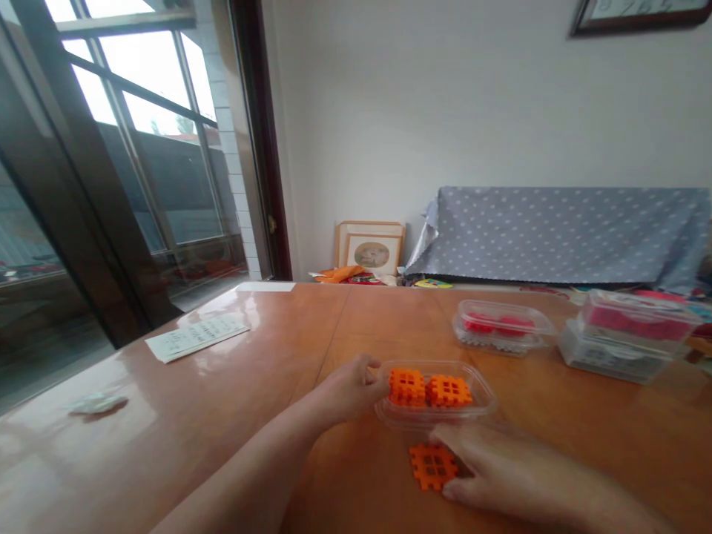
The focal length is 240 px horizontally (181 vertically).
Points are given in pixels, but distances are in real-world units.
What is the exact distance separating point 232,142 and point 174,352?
4.667 feet

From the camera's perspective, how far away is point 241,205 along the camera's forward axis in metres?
1.486

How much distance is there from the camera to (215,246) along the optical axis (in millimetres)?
1981

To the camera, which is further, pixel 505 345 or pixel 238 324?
pixel 238 324

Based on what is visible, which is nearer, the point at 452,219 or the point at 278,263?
the point at 452,219

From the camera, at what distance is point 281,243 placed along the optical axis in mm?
1590

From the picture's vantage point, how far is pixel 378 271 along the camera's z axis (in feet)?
5.262

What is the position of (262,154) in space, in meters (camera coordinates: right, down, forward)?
(-0.499, -0.796, 1.298)

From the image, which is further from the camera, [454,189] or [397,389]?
[454,189]

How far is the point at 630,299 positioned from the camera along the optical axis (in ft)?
1.413

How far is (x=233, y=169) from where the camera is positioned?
1384mm

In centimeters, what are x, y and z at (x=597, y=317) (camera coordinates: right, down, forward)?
(43.3, 12.0, 42.2)

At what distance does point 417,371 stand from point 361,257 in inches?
54.42

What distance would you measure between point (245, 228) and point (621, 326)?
67.29 inches

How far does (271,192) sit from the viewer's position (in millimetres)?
1379

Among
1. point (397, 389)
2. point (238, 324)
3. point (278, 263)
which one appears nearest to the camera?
point (397, 389)

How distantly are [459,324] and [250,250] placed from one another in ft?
4.944

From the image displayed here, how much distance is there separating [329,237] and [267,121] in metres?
0.892

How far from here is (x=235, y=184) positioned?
141.5cm

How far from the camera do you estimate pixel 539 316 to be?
499 millimetres

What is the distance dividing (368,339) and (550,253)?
145.8 centimetres

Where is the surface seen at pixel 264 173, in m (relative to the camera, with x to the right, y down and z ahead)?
(-0.506, -0.684, 1.336)

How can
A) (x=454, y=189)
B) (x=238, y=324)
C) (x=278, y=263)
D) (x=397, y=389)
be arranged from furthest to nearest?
(x=278, y=263)
(x=454, y=189)
(x=238, y=324)
(x=397, y=389)
